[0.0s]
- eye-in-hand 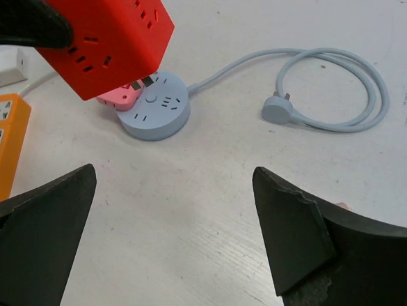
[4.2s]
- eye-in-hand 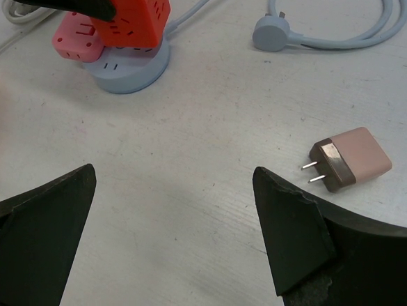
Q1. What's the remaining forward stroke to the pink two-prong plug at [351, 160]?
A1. approx. 1.7in

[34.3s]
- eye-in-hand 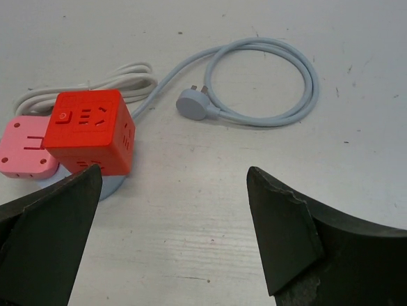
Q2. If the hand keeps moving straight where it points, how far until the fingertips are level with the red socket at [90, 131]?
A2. approx. 2.6in

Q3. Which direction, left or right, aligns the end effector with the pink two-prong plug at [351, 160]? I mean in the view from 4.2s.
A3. right

